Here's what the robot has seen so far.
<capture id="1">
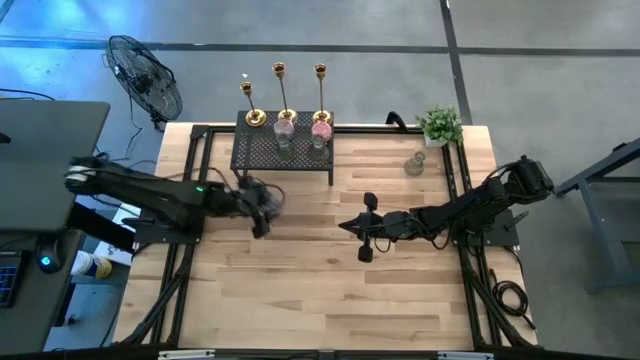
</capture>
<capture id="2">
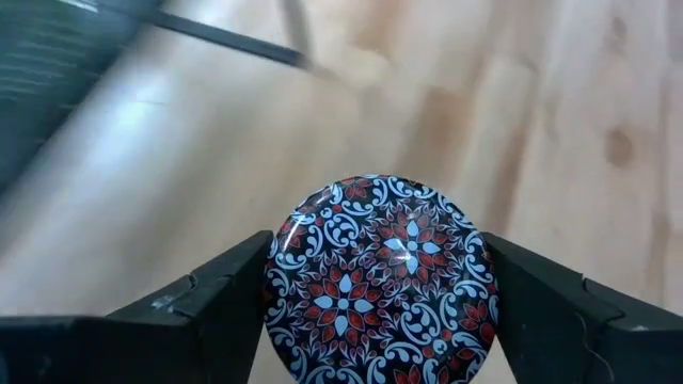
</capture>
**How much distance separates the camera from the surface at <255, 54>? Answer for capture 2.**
About 30.7 cm.

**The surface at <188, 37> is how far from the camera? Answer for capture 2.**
31.8 cm.

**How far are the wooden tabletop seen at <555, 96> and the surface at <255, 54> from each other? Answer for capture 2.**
Around 25.6 cm, point to point.

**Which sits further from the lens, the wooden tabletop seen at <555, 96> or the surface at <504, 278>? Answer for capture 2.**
My answer is the wooden tabletop seen at <555, 96>.

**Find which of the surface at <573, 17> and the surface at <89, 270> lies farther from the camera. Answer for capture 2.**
The surface at <573, 17> is the more distant one.

